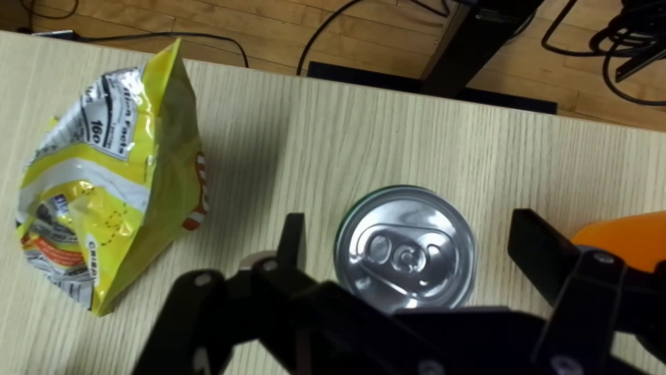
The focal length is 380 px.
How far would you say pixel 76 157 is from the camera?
18.2 cm

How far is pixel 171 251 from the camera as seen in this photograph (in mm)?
248

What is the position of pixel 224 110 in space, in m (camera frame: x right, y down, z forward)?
(-0.075, -0.052, 0.259)

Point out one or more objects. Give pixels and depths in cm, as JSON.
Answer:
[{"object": "yellow chip bag", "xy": [114, 182], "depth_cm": 17.6}, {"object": "silver can lid", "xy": [405, 250], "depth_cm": 14.4}]

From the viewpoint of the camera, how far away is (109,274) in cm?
17.5

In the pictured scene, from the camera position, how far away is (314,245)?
0.819 ft

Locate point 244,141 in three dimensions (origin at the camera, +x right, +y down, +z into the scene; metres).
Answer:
(-0.061, -0.031, 0.256)

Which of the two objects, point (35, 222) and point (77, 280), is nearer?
point (35, 222)

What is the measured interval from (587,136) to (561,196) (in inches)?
1.79

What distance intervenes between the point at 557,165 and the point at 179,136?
0.236 metres

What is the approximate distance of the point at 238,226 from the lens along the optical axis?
9.86 inches

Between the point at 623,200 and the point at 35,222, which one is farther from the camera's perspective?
the point at 623,200

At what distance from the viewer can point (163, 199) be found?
18.2 centimetres

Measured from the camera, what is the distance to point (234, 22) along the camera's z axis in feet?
3.527

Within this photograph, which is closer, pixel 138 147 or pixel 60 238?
pixel 138 147

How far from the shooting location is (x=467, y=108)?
259 millimetres

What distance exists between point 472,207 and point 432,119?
0.065 metres

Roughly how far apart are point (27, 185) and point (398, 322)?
189 millimetres
